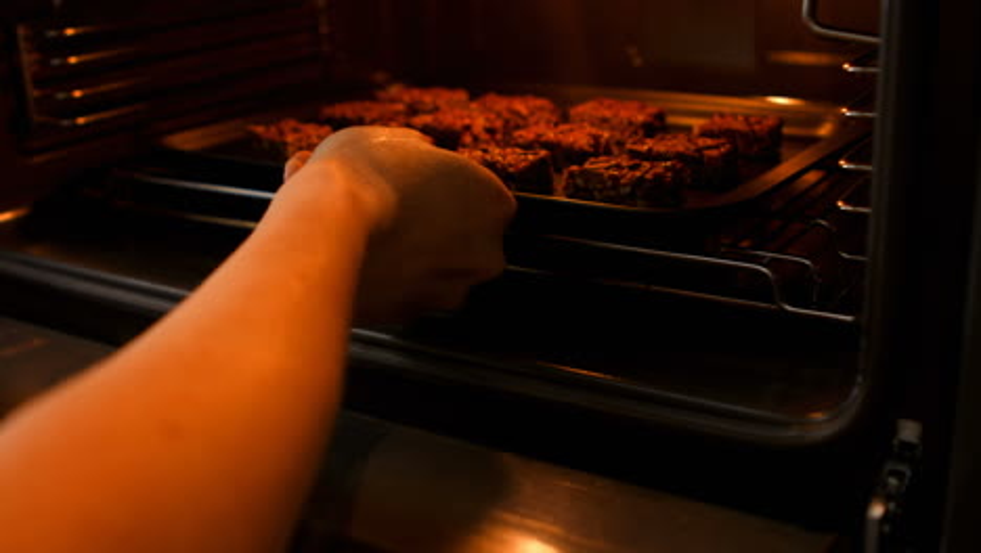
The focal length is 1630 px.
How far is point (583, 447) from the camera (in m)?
0.826
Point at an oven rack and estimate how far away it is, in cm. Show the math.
Location: (699, 264)
Edges: (101, 195), (862, 264)
Size in pixels = √((862 - 101)² + (264 - 195)²) = 764 px
Actual size ≈ 41.1 cm
Depth = focal length × actual size / size in pixels = 1630 × 41.1 / 764 = 87.7 cm
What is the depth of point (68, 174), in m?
1.100
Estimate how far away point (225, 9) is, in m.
1.181
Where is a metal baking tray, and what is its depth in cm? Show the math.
Location: (684, 116)
Edges: (162, 141), (854, 141)
Size in pixels = 854 - 162 = 692 px
Actual size ≈ 46.0 cm
Depth = focal length × actual size / size in pixels = 1630 × 46.0 / 692 = 108.4 cm
